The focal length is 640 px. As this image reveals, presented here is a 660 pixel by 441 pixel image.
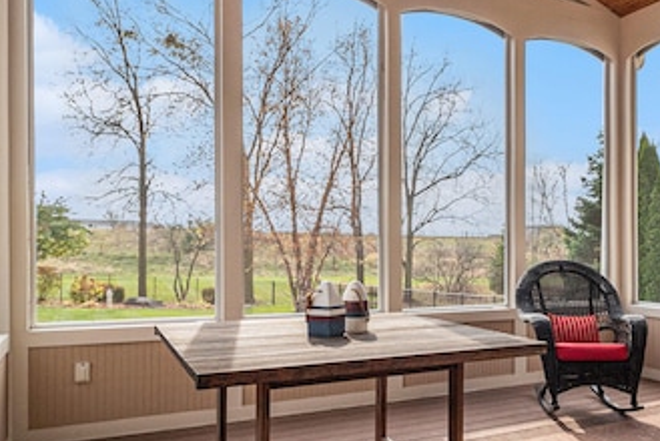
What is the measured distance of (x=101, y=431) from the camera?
166 inches

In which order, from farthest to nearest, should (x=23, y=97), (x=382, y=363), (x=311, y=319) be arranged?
(x=23, y=97) → (x=311, y=319) → (x=382, y=363)

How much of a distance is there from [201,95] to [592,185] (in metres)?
3.57

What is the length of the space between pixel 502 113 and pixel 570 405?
2.57 m

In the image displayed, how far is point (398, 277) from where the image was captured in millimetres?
5054

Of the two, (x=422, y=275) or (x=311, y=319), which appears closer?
(x=311, y=319)

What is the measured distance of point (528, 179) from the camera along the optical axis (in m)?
5.55

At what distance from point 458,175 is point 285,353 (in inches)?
126

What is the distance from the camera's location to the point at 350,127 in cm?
504

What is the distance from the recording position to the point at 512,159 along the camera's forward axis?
18.0 feet

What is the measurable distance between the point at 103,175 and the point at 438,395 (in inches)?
114

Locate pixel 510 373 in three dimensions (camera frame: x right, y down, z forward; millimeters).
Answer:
(1584, 1349, 5366)

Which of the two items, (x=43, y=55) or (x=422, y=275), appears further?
(x=422, y=275)

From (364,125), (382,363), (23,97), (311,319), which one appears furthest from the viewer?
(364,125)

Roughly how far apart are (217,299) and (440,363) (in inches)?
94.7

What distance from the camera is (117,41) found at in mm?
4509

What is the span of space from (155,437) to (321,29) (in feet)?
10.2

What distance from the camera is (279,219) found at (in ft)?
15.8

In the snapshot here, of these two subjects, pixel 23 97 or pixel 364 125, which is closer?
pixel 23 97

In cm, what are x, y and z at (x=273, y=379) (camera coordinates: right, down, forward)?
(-18, 56, 227)

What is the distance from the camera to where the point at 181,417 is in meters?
4.40

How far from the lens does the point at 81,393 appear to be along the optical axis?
4209mm

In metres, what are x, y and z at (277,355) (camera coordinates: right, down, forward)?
(-0.19, 0.53, 2.52)
